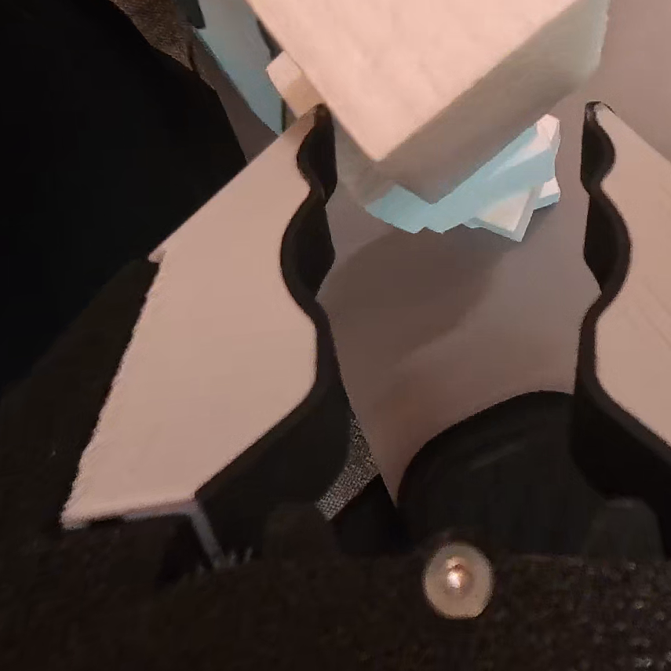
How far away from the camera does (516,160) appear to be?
0.203 m

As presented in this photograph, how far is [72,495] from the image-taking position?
0.241ft

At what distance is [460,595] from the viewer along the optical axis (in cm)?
5.8

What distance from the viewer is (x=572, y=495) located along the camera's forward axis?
0.316m

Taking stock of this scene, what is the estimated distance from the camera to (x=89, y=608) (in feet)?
0.216

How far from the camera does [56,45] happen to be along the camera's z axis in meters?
0.302

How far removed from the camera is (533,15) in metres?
0.086
